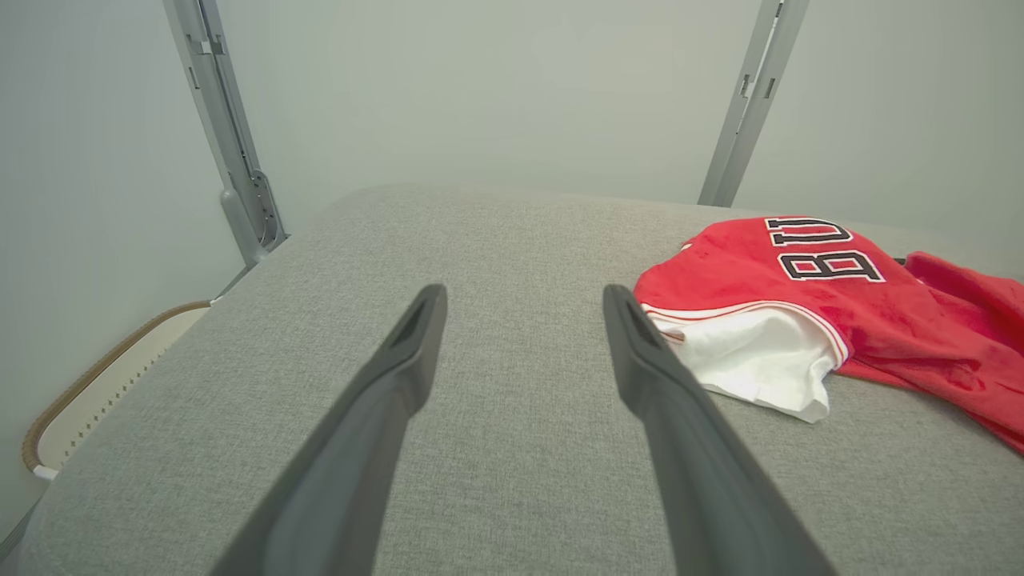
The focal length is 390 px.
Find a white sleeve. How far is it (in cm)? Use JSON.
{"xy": [755, 350], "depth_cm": 26.4}
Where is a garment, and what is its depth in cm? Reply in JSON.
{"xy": [780, 302], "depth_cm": 26.6}
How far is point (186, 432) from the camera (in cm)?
22.6
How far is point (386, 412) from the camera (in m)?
0.071
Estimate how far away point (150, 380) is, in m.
0.265
